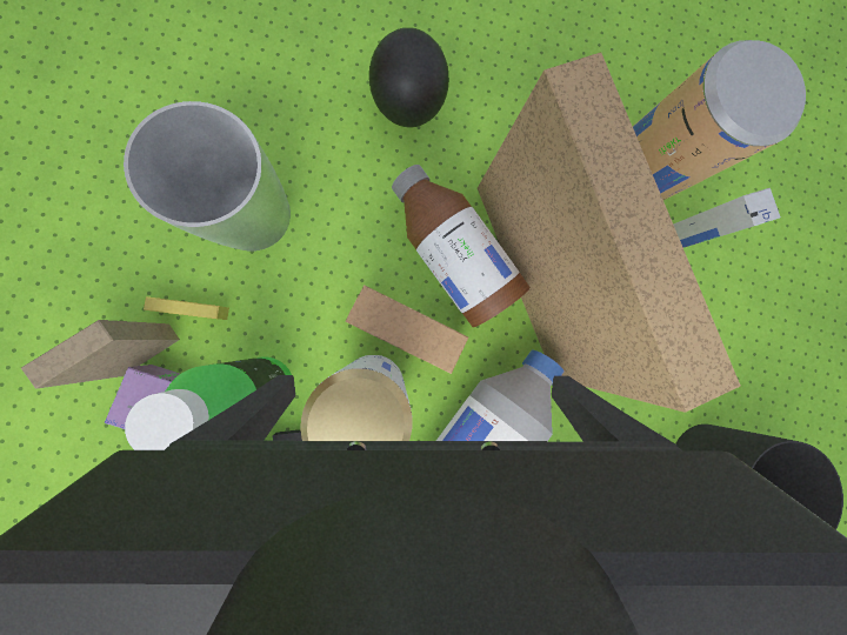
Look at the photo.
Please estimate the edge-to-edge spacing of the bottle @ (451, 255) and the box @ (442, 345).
1 cm.
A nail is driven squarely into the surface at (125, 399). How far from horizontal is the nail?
90 degrees.
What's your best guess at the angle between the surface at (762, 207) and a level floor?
0 degrees.
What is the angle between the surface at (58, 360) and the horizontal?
0 degrees.
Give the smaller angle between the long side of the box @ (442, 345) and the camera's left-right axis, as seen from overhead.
26 degrees.
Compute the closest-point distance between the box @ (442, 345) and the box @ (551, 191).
7 cm.
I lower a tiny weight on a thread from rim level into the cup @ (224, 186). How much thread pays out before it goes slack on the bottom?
8 cm.
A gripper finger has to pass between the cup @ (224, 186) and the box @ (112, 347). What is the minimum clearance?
8 cm.
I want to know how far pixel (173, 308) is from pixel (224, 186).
11 cm.
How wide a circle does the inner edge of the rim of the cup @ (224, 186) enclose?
8 cm.
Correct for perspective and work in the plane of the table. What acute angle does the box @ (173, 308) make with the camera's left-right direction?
7 degrees.
